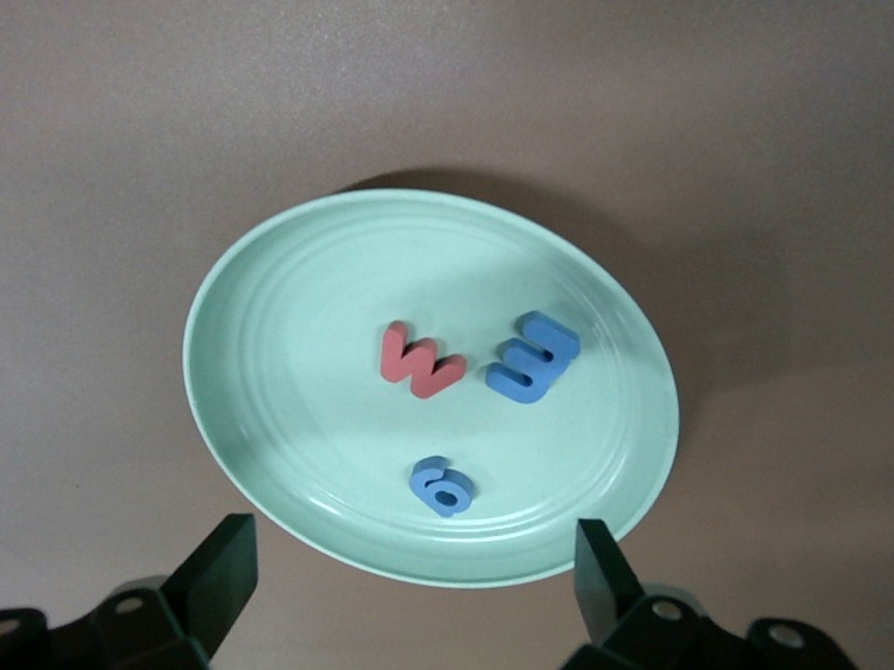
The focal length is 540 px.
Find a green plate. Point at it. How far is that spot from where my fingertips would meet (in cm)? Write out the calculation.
Where the fingertips would meet: pixel (417, 545), depth ≈ 16.4 cm
Green plate: pixel (321, 440), depth ≈ 26.3 cm
Forward = object depth - fingertip depth = 26.3 - 16.4 = 9.9 cm
Right of the fingertips ≈ -5.3 cm
Down from the fingertips ≈ -1.4 cm
Straight-line distance = √(forward² + right² + down²) = √(9.9² + (-5.3)² + (-1.4)²) = 11.3 cm
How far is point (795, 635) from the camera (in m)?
0.095
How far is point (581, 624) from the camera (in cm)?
31.4
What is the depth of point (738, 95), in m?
0.164
